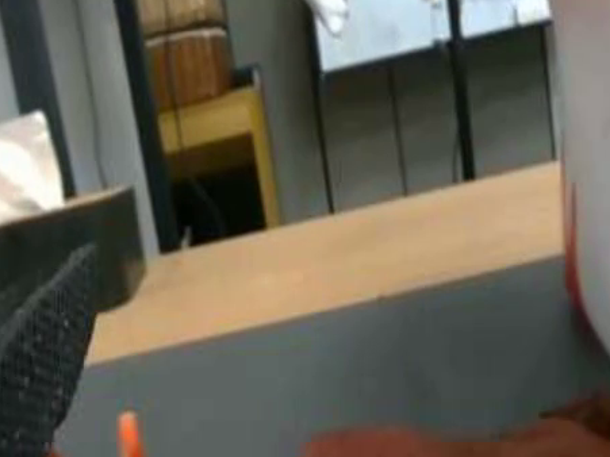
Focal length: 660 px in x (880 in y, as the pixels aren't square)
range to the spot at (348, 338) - 0.446 meters
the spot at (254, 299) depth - 0.563 meters
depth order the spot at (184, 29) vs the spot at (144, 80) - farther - the spot at (184, 29)
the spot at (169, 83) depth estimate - 2.229 meters
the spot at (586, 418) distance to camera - 0.280 meters
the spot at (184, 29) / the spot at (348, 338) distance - 1.966 meters
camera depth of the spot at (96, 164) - 1.071 meters
